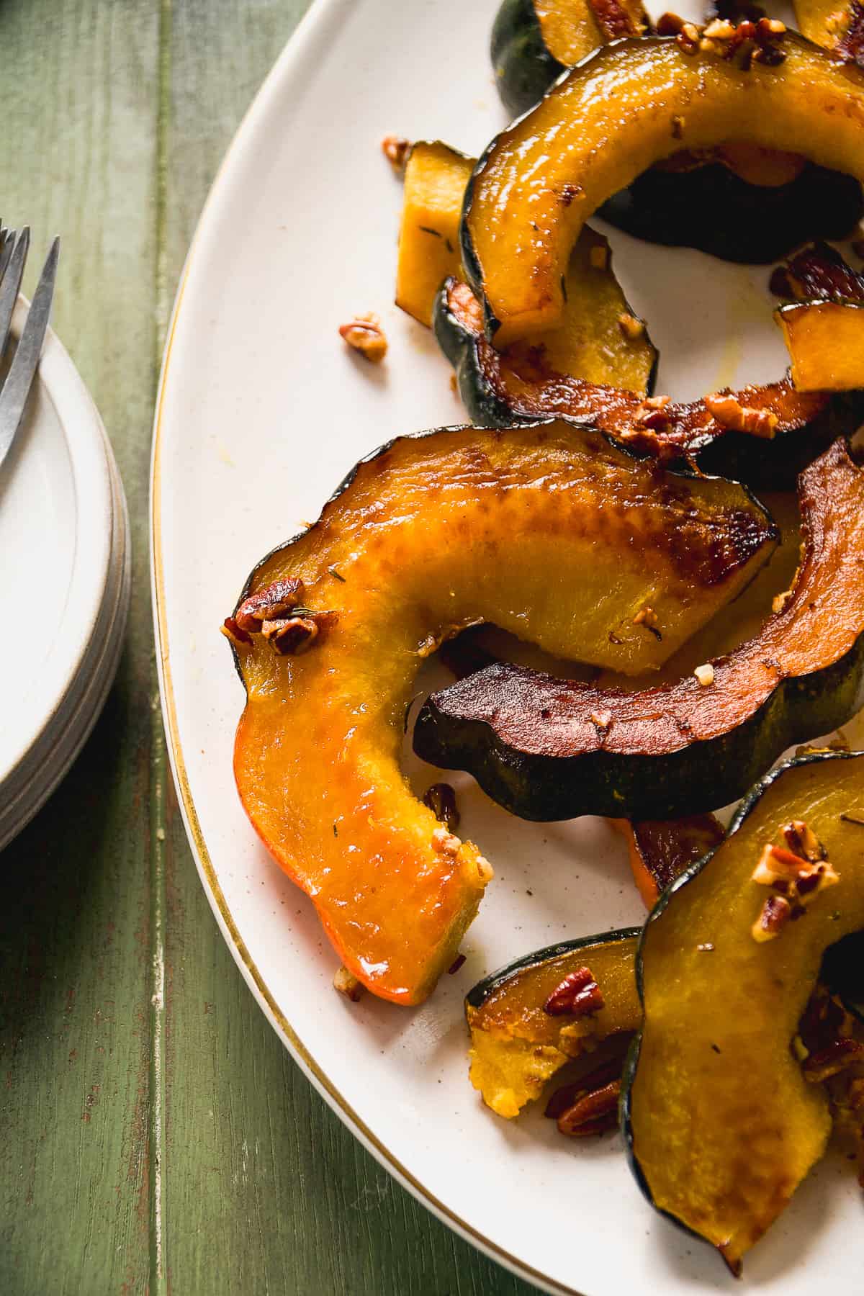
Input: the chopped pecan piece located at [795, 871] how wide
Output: 1.2 centimeters
